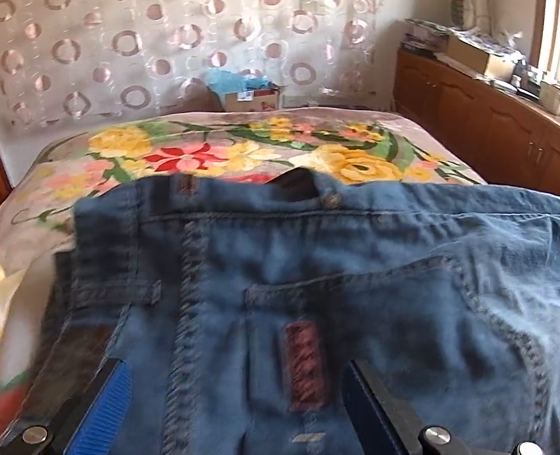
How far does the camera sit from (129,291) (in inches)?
7.52

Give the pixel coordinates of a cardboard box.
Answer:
(250,95)

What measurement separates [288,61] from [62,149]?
1270 millimetres

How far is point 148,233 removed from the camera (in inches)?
8.09

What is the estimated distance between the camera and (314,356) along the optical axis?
0.550 feet

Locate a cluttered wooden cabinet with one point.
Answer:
(529, 135)

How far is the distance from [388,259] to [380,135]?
1.08 meters

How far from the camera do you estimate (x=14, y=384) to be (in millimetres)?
145

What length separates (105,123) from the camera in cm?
165.2

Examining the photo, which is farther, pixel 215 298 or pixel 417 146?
pixel 417 146

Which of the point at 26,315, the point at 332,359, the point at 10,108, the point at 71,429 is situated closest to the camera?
the point at 71,429

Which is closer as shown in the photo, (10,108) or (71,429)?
(71,429)

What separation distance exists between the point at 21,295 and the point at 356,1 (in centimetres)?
203.2

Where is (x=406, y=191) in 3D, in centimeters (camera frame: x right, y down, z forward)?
(10.0, -3.0, 26.5)

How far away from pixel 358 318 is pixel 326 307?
0.02 m

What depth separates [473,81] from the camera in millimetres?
1421

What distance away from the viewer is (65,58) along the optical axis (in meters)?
1.38

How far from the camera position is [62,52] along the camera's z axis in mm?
1354

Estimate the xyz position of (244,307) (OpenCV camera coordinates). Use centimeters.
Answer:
(-2.0, 4.4, 19.1)
